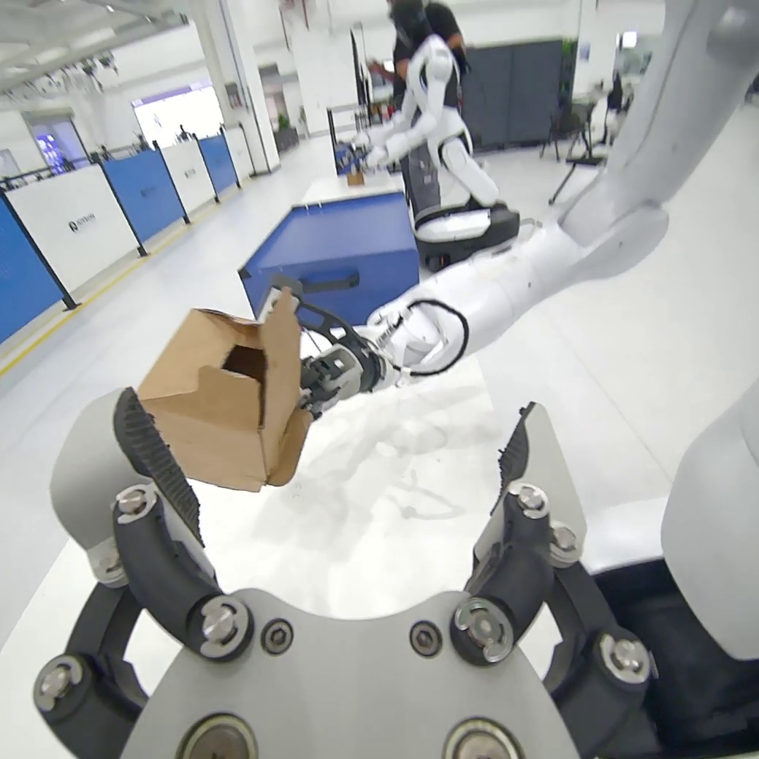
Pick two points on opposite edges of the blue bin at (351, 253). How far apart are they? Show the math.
Real size ≈ 40.0 cm
Edges: (241, 278), (417, 252)
Apparent size = √((417 - 241)² + (278 - 252)²) = 178 px
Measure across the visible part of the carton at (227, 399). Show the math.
Real size ≈ 13.9 cm
Edges: (207, 310), (248, 490)
Apparent size = √((248 - 207)² + (490 - 310)²) = 185 px
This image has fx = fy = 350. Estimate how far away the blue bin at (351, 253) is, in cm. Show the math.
Depth = focal length × real size / apparent size = 350 × 40.0 / 178 = 78.7 cm
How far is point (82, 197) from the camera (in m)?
3.278
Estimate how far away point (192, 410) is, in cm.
21.4
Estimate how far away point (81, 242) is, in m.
3.277
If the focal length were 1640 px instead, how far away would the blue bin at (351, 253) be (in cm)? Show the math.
Depth = focal length × real size / apparent size = 1640 × 40.0 / 178 = 368.5 cm
